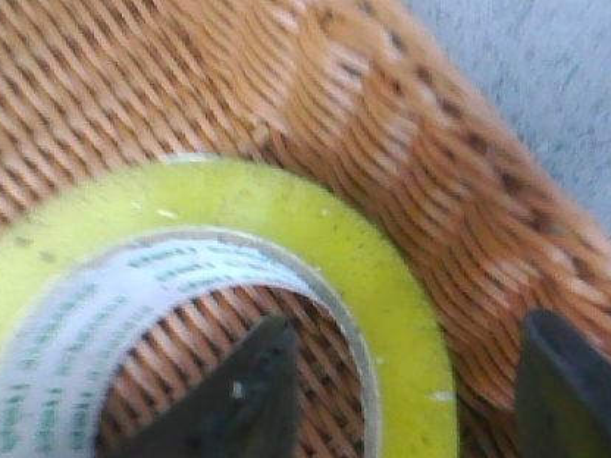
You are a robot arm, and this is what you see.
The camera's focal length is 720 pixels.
Input: How far in the gripper's pointing direction does the tape at (34, 332) lie beyond the fingertips?
Output: Something like 0.037 meters.
Input: What is the fingertip distance to the brown basket at (131, 16)?
Output: 0.164 meters away.
Input: Say whether the arm needs to shift left or right to align with the tape at (34, 332).
Output: Looks like left.
